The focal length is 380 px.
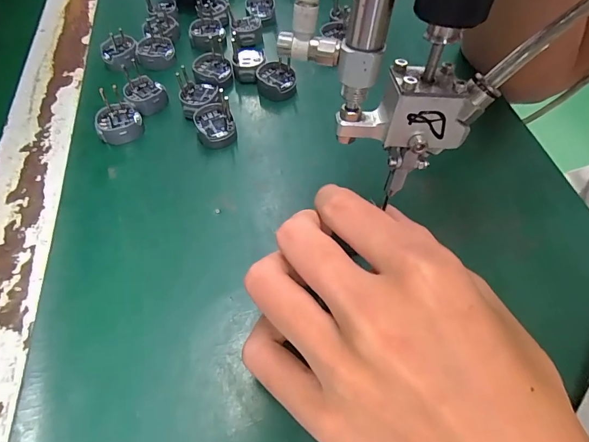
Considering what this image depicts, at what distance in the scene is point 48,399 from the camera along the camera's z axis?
16.4cm

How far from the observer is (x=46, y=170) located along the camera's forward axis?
0.232 metres

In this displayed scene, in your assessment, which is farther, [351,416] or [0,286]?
[0,286]

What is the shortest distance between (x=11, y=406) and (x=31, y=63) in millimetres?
257

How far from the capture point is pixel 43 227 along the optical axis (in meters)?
0.210

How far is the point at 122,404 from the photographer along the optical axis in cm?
16.9

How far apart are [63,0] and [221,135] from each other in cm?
25.7

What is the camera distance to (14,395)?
0.166 meters

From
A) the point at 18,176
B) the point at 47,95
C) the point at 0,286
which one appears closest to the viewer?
the point at 0,286

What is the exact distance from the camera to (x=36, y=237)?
207mm

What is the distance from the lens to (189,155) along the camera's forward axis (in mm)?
242

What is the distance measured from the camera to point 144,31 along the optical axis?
29.7cm

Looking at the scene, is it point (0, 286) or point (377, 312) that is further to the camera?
point (0, 286)

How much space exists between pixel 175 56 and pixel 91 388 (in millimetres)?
236

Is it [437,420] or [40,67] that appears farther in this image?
[40,67]

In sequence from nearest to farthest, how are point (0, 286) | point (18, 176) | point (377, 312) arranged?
point (377, 312) → point (0, 286) → point (18, 176)

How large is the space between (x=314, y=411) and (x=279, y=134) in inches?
6.68

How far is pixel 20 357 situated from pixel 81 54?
0.240 metres

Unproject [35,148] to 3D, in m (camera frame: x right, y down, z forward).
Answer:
(-0.171, -0.048, 0.243)

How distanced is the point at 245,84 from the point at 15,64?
107.0cm

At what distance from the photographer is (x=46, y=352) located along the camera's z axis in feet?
0.577

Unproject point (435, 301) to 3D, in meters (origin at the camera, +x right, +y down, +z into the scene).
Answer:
(0.041, 0.023, 0.116)

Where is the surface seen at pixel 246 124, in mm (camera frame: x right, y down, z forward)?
(-33, -66, 255)
